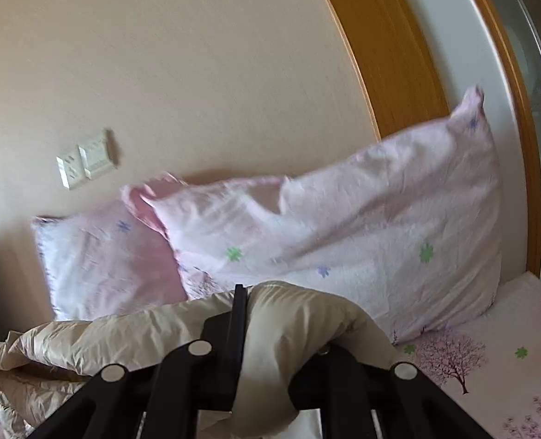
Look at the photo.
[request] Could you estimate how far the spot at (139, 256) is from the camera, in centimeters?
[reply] The depth is 43.6 cm.
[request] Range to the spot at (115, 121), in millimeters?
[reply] The camera is 472 mm from the spot at (115, 121).
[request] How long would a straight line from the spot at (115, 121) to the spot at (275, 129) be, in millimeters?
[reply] Approximately 315 mm.
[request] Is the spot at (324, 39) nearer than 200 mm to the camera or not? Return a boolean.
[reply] false
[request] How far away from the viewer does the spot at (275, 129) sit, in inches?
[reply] 17.9 in from the camera.
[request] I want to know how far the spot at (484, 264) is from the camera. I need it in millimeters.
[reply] Maybe 299 mm.
